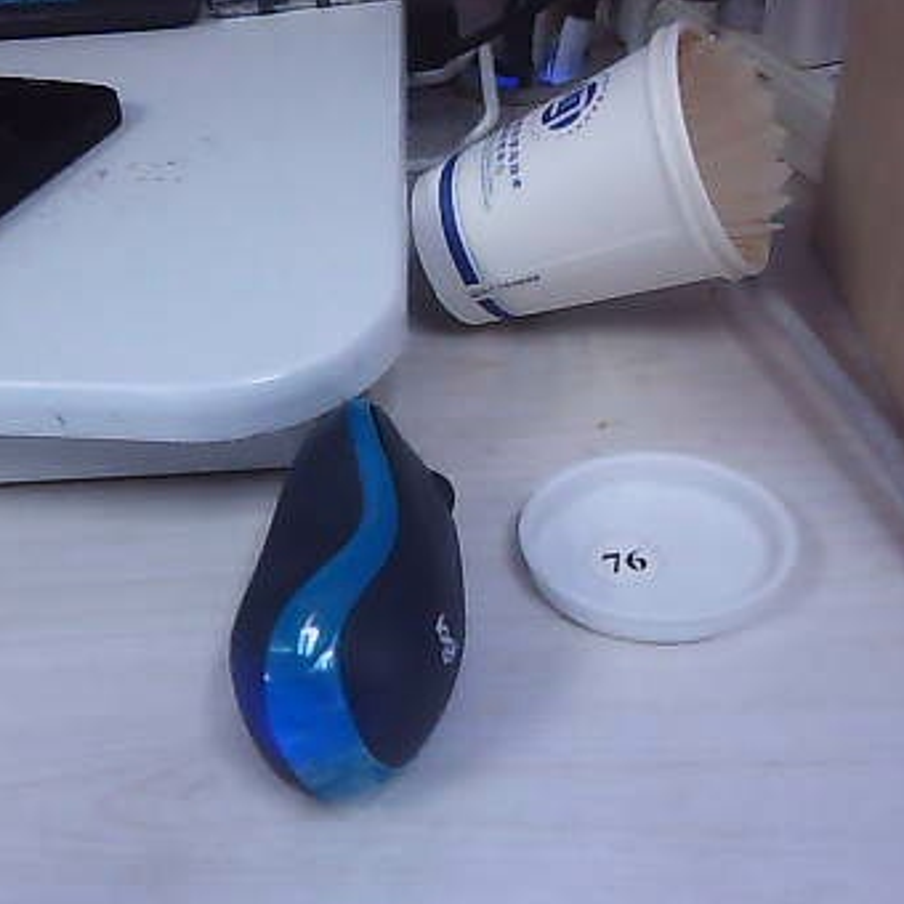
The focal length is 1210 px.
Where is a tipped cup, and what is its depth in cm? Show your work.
Location: (596, 184)
Edge pixels: (586, 79), (625, 296)
Span in the image = √((625 − 586)² + (296 − 79)²) = 220 px
Actual span ≈ 6.3 cm
Depth = focal length × actual span / span in the image = 1210 × 6.3 / 220 = 34.6 cm
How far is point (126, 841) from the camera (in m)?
0.27
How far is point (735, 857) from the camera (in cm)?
24.6
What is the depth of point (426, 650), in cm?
24.5
